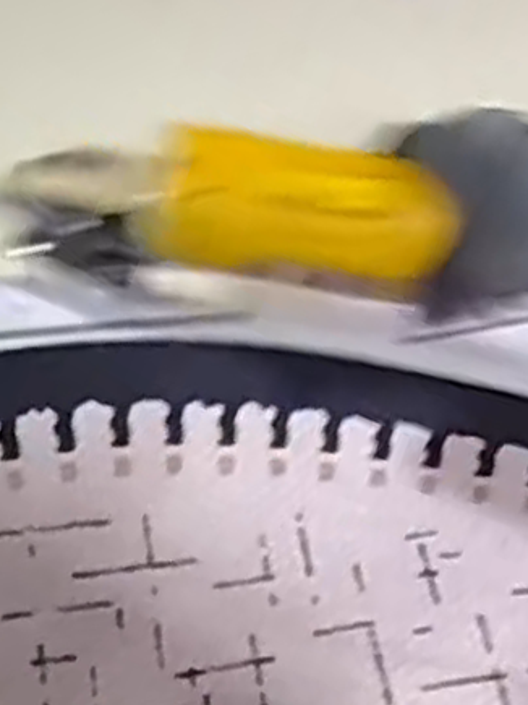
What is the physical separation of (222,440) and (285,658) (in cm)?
12.2

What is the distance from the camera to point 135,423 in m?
0.610

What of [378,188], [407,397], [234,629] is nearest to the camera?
[378,188]

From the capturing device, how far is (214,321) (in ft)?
2.103

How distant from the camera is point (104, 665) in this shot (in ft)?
1.871

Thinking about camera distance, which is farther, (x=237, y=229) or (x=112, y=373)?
(x=112, y=373)

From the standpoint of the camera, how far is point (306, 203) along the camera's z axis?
19.11 inches

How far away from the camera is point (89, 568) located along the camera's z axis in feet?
1.940

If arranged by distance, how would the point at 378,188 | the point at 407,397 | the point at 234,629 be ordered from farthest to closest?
1. the point at 407,397
2. the point at 234,629
3. the point at 378,188

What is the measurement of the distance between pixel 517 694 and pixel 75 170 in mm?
319

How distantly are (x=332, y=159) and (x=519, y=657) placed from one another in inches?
10.21

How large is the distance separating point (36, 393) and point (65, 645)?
131mm

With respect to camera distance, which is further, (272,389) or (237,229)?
(272,389)

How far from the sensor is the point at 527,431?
2.128 feet

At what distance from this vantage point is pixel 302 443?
63.0 cm

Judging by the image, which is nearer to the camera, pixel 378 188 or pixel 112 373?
pixel 378 188

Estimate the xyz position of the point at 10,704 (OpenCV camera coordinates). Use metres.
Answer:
(-0.126, 0.173, 0.559)

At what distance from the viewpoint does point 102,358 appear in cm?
61.1

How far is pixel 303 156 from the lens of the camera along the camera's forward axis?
49.1cm

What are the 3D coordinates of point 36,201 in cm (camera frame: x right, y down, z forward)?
(-9.8, -6.4, 51.2)

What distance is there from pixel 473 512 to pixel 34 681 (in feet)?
0.805

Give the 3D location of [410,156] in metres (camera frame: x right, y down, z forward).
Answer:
(0.062, -0.082, 0.505)

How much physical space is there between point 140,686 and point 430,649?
5.74 inches
